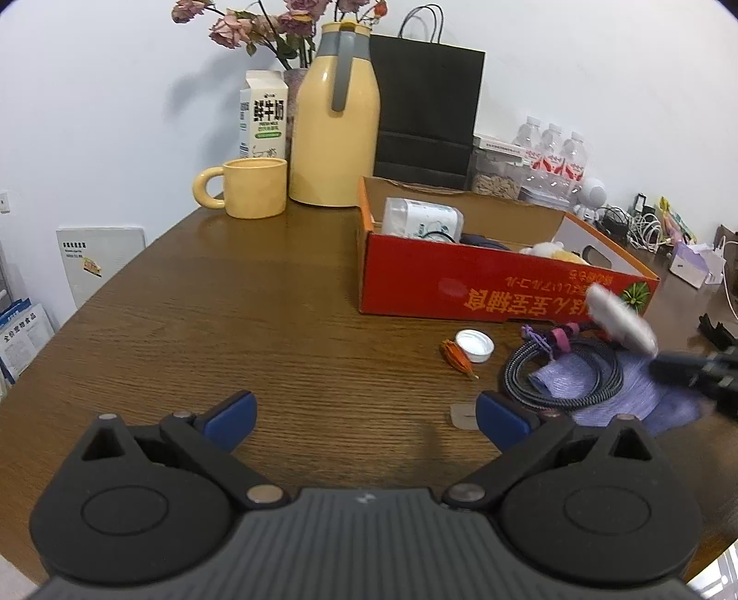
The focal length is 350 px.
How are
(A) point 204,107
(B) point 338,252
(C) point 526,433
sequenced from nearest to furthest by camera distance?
(C) point 526,433 → (B) point 338,252 → (A) point 204,107

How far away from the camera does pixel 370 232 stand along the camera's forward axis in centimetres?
24.8

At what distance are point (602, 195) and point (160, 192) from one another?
1.130 metres

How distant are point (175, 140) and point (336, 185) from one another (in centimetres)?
51.7

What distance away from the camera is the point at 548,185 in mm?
684

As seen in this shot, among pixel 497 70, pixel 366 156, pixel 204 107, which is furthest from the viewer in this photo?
pixel 204 107

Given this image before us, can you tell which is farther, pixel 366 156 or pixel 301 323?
pixel 366 156

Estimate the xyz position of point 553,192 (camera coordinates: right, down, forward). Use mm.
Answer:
(434, -271, 689)

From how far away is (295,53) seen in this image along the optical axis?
0.509m

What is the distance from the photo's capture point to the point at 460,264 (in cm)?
25.8

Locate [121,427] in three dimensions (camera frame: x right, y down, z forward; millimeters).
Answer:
(-69, 33, 74)

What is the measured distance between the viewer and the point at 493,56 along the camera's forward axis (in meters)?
0.579

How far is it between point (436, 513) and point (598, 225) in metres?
0.936

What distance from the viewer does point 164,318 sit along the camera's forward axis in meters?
0.252

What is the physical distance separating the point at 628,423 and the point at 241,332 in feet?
0.809

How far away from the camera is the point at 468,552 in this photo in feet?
0.142

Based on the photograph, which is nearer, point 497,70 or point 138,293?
point 138,293

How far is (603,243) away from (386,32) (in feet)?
1.981

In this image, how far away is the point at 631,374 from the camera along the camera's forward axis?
21.2cm

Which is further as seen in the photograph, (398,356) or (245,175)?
(245,175)

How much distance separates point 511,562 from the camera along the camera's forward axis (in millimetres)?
39

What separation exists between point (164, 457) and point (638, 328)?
0.942 feet

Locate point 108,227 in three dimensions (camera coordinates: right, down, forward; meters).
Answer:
(-0.773, -0.240, 0.794)
